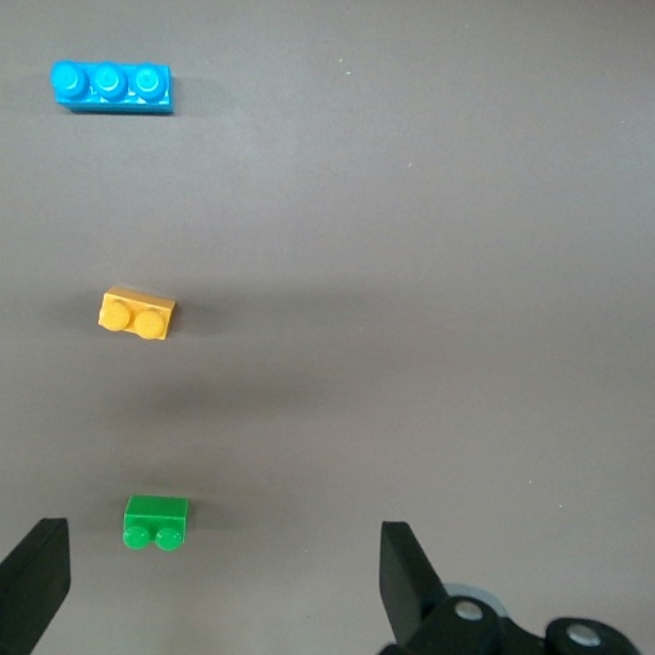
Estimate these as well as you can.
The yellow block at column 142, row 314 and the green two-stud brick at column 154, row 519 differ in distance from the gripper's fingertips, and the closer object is the yellow block.
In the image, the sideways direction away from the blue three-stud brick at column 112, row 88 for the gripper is right.
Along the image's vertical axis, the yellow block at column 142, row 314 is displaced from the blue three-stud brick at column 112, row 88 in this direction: down.
